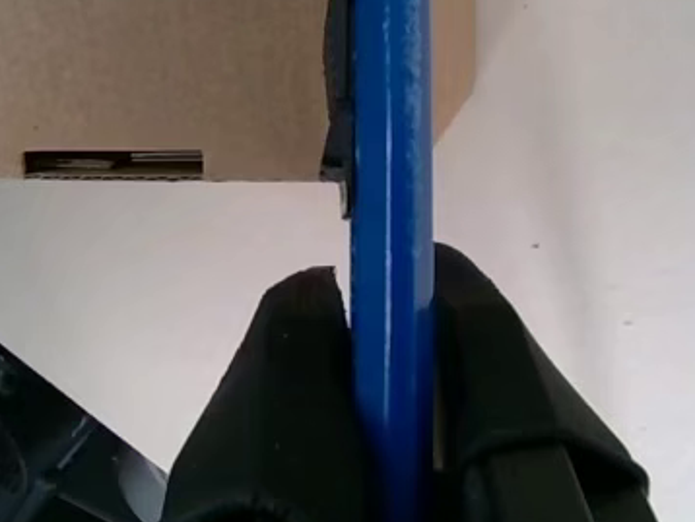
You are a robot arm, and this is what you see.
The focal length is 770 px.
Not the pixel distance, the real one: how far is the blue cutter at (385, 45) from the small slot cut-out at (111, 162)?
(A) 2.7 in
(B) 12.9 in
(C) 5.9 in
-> A
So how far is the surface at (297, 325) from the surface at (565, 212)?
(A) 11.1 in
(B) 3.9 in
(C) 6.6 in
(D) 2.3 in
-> B
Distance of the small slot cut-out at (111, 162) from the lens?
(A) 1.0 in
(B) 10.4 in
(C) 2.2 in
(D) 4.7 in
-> D
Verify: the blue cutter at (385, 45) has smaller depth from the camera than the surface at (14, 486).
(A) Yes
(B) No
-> A
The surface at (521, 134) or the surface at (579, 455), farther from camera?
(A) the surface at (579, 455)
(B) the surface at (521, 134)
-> B
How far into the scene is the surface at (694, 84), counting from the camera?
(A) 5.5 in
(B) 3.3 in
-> A
